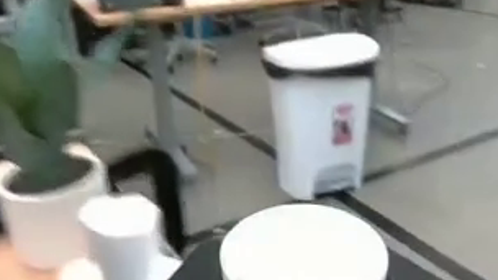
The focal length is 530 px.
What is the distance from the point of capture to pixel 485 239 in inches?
74.50

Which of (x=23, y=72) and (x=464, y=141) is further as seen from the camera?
(x=464, y=141)

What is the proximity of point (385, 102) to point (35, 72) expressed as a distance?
303.6 centimetres

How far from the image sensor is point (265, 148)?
2.734 metres

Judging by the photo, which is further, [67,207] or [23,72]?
[67,207]

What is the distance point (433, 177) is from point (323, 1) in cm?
92.6

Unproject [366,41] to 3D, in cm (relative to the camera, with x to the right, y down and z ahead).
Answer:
(47.3, -39.3, 216.1)

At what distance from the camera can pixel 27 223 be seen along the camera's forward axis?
1.473ft

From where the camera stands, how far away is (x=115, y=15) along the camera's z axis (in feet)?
6.958

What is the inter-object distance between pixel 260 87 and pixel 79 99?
3222 millimetres

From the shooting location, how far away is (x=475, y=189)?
2.236m

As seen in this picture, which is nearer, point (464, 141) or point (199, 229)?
point (199, 229)

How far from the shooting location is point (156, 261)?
20.8 centimetres

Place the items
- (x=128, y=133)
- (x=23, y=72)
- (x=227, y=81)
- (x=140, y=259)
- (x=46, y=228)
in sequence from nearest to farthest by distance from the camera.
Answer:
(x=140, y=259), (x=23, y=72), (x=46, y=228), (x=128, y=133), (x=227, y=81)

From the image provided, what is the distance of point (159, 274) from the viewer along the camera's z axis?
20.9cm

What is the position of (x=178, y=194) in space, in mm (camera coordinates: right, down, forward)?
(-82, 63, 610)

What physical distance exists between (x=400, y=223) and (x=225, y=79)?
2148 millimetres

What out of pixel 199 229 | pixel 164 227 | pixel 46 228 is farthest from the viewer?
pixel 199 229

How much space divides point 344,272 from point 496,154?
270.7 cm

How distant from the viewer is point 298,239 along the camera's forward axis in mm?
87

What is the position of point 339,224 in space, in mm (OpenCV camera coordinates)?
(16, 15, 91)

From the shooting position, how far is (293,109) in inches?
80.68

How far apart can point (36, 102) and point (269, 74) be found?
1706 mm
